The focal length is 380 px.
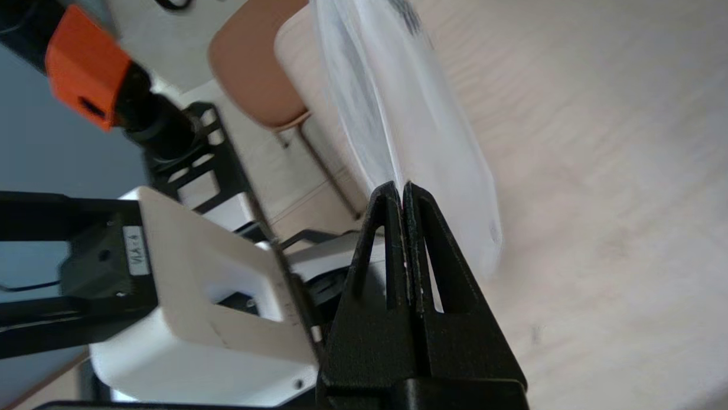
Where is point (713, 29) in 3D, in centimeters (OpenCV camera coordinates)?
(25.5, -12.7, 27.4)

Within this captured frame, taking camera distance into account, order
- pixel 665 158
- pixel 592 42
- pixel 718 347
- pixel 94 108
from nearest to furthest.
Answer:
pixel 718 347, pixel 665 158, pixel 592 42, pixel 94 108

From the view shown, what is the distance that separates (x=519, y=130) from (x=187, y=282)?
0.28 metres

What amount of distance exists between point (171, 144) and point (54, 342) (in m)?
0.45

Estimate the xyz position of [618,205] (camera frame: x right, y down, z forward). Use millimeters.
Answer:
(166, 1, 246)

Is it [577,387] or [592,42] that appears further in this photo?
[592,42]

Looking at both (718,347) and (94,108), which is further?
(94,108)

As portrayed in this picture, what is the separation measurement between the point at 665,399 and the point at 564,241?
3.87 inches

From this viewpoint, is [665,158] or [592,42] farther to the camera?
[592,42]

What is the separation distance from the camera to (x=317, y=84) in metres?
0.40

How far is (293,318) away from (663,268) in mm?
385

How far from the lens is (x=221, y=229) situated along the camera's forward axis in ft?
1.38

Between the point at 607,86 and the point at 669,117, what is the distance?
0.05 meters

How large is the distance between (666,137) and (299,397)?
17.15 inches

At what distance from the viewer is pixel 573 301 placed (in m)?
0.23

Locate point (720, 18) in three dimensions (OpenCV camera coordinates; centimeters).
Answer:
(26.1, -13.6, 27.5)

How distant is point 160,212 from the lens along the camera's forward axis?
318 mm

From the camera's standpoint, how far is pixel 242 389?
40.2 cm

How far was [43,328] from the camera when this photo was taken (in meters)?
0.21

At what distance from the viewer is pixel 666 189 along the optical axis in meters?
0.24

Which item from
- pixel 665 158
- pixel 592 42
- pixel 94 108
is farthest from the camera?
pixel 94 108

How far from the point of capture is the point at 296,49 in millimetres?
427

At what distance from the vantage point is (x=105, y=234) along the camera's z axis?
271 millimetres
